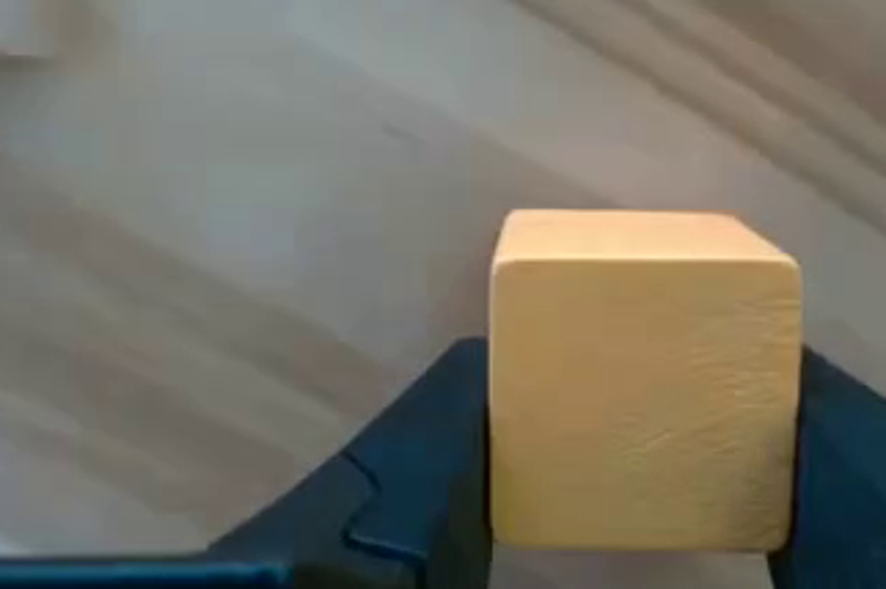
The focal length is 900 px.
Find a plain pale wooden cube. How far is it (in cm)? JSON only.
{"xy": [645, 301], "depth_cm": 8.3}
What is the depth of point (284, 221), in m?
0.126
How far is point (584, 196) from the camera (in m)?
0.121
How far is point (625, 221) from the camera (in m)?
0.109
